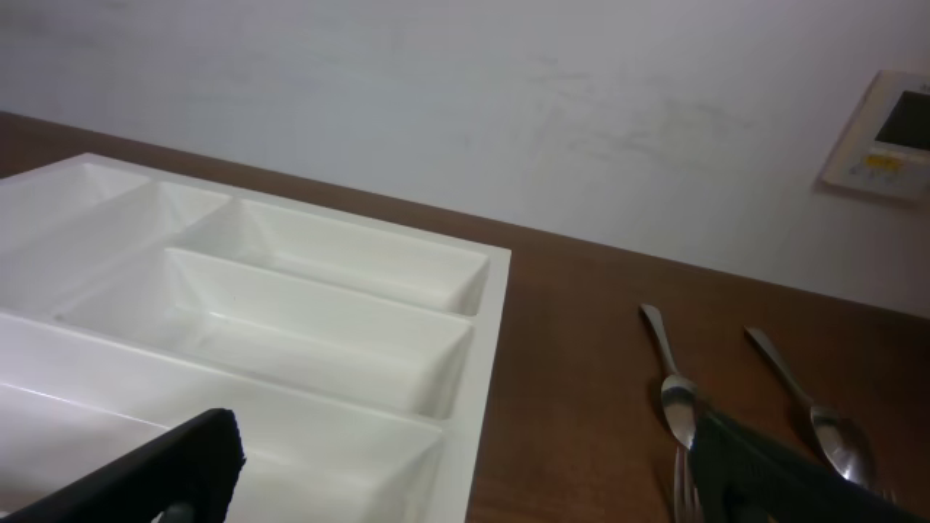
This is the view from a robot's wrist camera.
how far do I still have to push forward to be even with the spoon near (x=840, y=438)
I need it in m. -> roughly 0.195 meters
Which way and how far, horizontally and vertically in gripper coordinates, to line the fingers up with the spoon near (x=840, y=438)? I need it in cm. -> right by 28.5 centimeters, down by 19.7 centimeters
